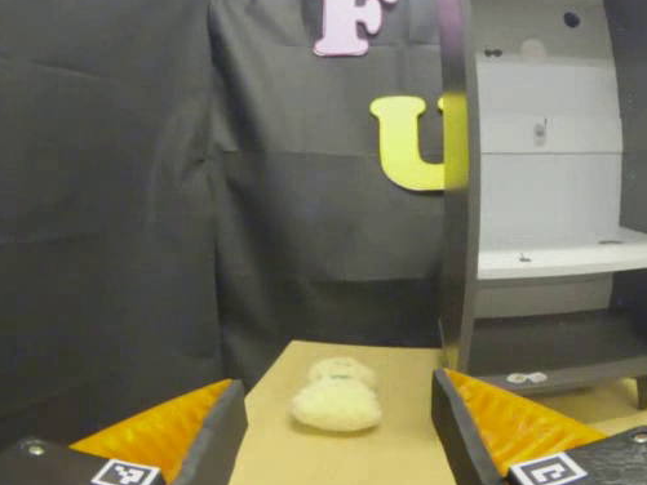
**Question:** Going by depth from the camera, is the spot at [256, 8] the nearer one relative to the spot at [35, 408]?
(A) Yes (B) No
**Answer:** B

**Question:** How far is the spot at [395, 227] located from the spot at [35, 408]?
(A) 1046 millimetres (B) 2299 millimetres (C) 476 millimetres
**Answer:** A

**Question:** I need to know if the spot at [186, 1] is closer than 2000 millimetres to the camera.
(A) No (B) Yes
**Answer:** B

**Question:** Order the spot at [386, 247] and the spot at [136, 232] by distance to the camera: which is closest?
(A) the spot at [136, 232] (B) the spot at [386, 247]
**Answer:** A

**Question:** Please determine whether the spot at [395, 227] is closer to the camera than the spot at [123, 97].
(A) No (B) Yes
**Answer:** A

